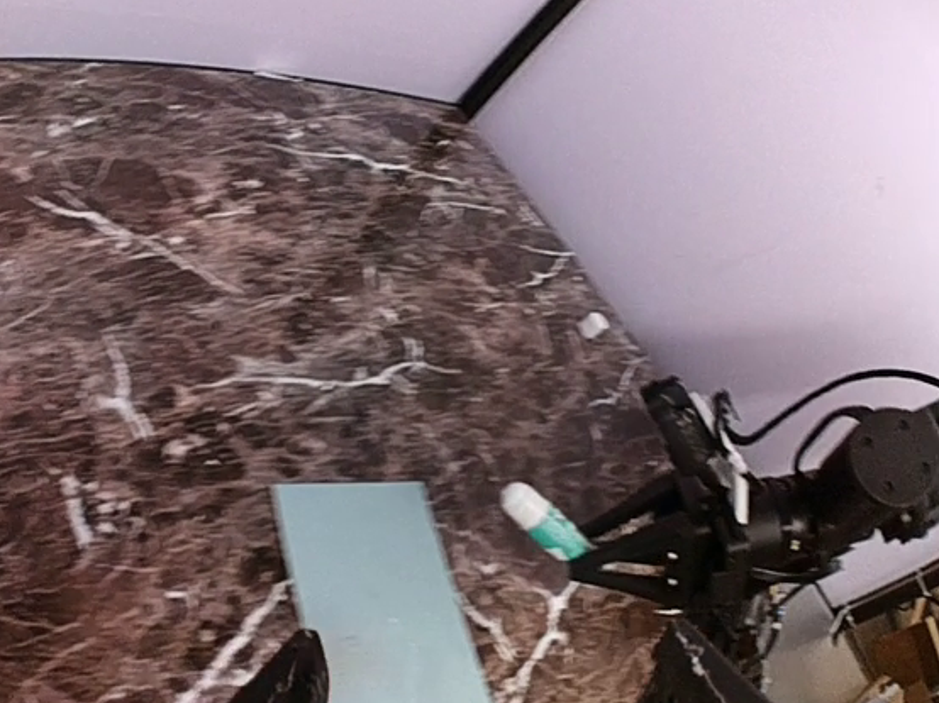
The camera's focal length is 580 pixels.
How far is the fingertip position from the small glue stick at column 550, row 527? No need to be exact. About 25 cm
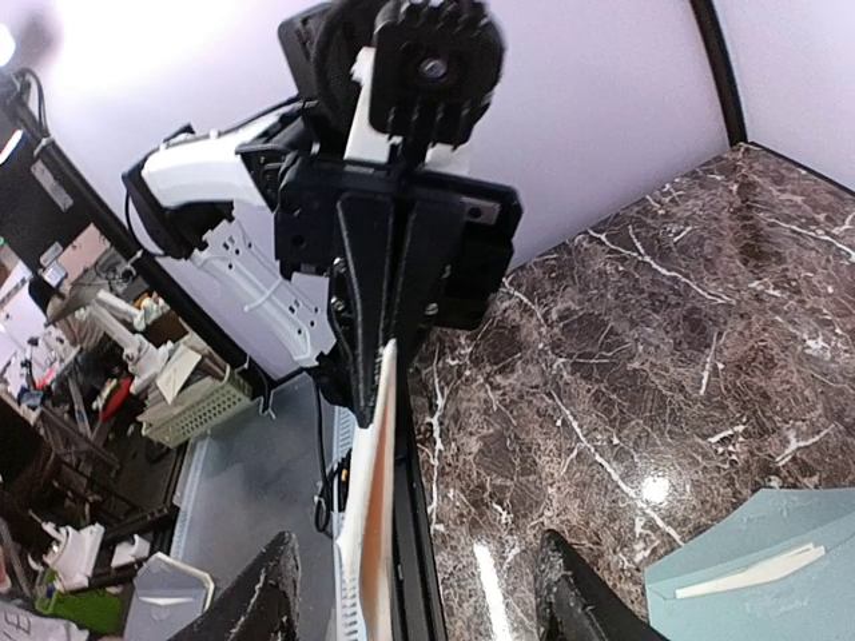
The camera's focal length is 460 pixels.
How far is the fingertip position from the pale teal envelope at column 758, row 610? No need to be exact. About 34 cm
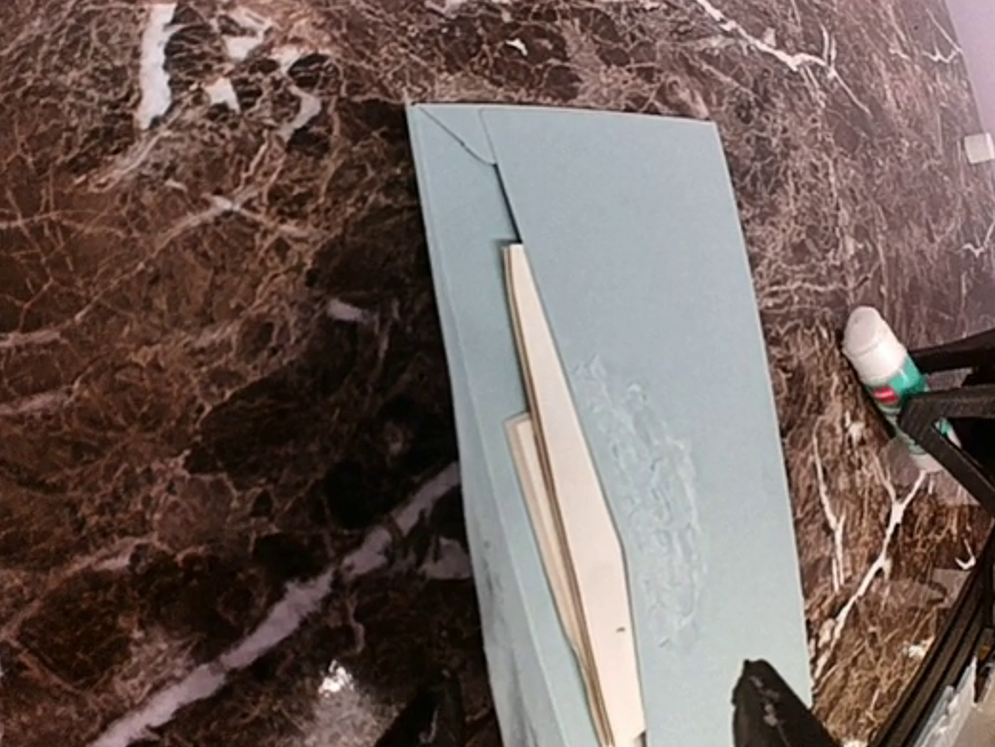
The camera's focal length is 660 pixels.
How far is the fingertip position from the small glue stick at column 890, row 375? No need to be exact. About 21 cm
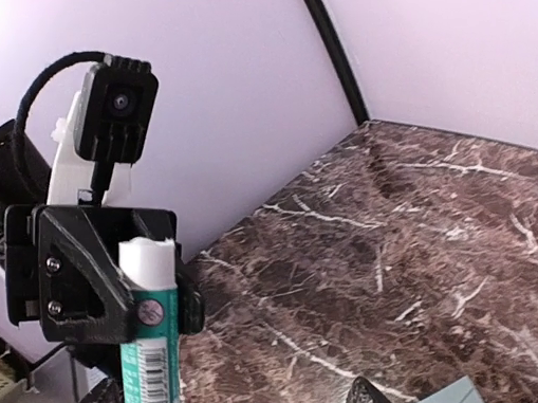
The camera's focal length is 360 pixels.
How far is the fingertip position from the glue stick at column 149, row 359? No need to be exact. About 4 cm
